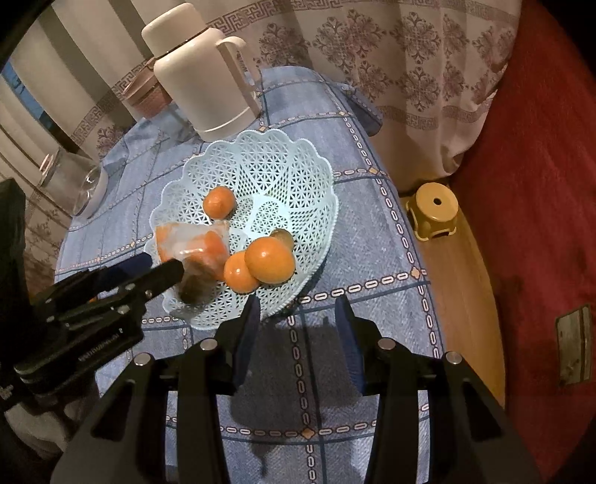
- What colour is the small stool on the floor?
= Yellow
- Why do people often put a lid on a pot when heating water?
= A lid traps heat and steam, so the water boils faster.
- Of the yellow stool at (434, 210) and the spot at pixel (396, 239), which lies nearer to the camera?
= spot at pixel (396, 239)
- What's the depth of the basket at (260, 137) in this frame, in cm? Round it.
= 24
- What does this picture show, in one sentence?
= Black robotic grippers are near a lattice bowl of orange fruit on a table with a blue denim-look cover.
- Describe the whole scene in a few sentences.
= A table covered with a denim-patterned cloth holds a pale lattice bowl with orange fruit and a plastic bag in it, with a cream-coloured jug standing behind. Patterned curtains hang in the background, and a small stool sits on the floor beside a red surface. Black gripper parts reach in from the lower and left edges.
